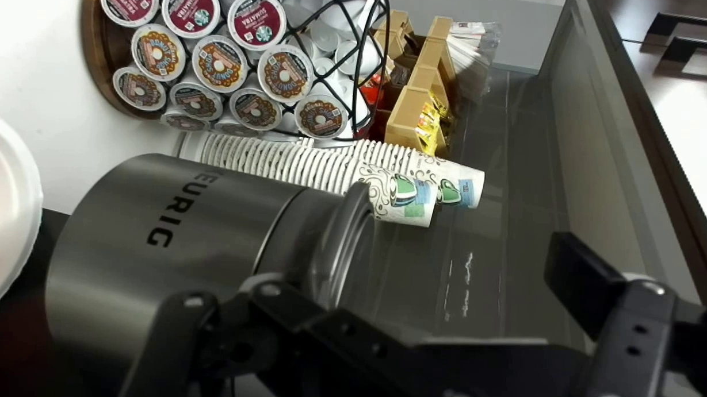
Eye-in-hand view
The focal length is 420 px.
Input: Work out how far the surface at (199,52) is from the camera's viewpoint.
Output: About 38.2 centimeters
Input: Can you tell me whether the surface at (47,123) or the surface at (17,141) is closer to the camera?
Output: The surface at (17,141)
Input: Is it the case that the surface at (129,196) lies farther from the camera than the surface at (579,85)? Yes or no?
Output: No
